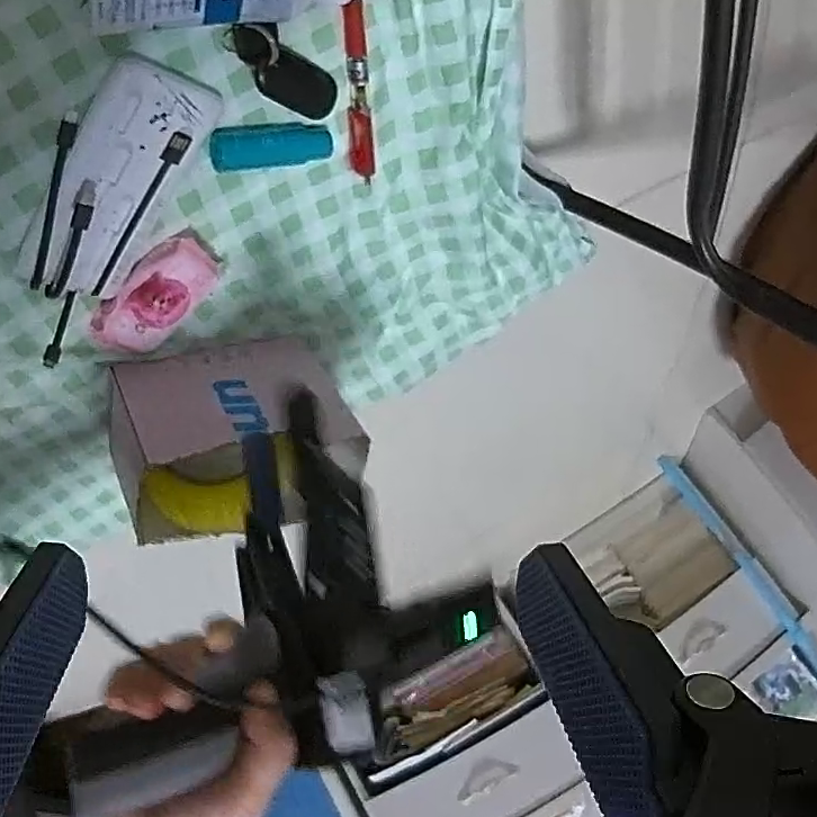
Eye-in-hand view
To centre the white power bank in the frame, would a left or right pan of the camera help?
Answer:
left
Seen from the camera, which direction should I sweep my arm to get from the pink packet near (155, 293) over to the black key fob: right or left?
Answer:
right
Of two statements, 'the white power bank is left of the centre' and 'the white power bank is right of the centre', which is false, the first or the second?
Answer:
the second
